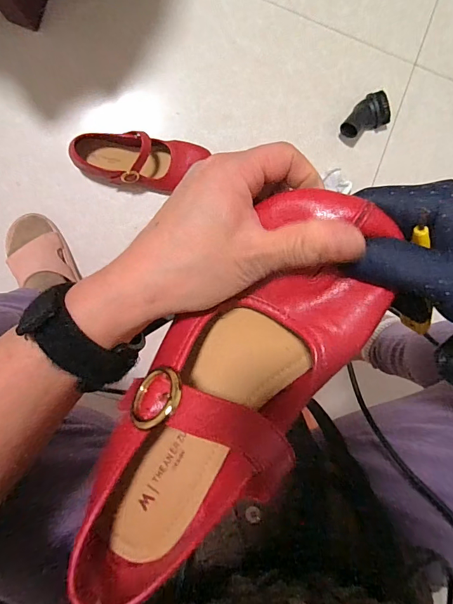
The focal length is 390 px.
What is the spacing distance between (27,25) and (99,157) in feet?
0.84

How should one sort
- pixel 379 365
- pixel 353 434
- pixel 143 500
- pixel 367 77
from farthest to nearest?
pixel 367 77, pixel 379 365, pixel 353 434, pixel 143 500

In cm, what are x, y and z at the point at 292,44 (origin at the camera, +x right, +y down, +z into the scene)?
(12.9, -50.9, 70.6)

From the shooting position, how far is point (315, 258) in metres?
0.18

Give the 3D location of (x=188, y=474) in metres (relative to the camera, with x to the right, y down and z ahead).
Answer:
(-0.023, 0.101, 0.243)

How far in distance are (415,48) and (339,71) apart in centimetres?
16.9

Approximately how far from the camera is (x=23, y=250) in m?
0.70

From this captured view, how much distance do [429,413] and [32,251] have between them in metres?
0.65

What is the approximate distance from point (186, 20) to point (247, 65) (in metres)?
0.14

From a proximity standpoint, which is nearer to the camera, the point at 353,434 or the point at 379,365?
the point at 353,434

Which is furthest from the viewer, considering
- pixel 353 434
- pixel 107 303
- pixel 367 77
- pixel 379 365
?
pixel 367 77

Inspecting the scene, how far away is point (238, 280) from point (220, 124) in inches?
24.60

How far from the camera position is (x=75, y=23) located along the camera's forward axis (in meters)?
0.66

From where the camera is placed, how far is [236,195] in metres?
0.19

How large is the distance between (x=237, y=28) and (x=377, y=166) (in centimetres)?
39.1

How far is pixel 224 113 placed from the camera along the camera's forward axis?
71.6 cm

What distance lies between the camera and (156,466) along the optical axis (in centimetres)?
24.4

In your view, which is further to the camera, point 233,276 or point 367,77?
point 367,77

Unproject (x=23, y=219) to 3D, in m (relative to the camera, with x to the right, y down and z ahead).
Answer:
(-0.373, -0.154, 0.690)

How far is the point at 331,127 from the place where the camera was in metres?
0.74

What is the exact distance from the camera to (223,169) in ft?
0.62

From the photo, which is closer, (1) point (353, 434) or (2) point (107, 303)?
(2) point (107, 303)

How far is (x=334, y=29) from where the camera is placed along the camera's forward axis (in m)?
0.72
